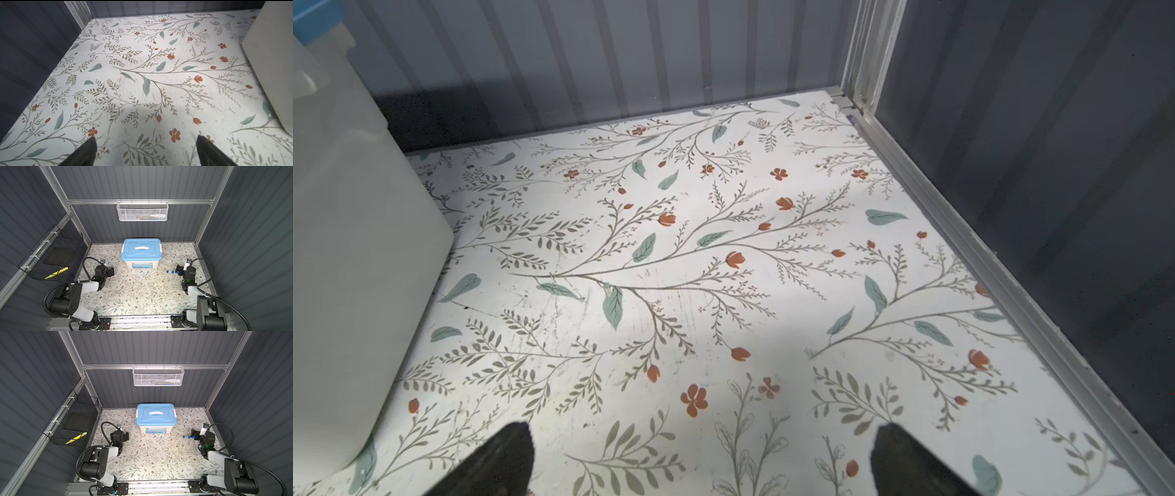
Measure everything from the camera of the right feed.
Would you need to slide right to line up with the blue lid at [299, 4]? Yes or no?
No

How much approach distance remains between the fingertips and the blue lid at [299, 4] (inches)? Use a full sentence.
The fingertips would draw even with the blue lid at [299, 4] after a forward move of 6.1 in.

